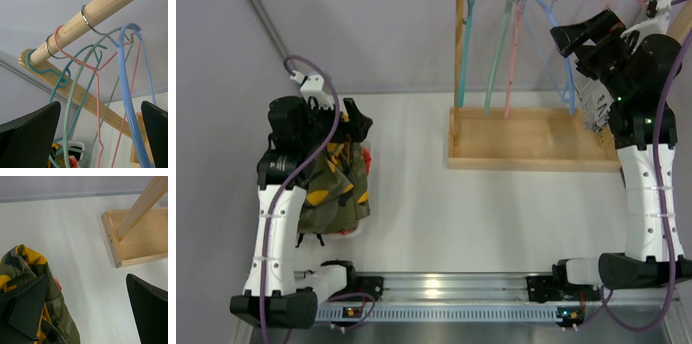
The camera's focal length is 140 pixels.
the wooden rod at (97, 14) forward separation from the fingertips along the approach axis: 10 cm
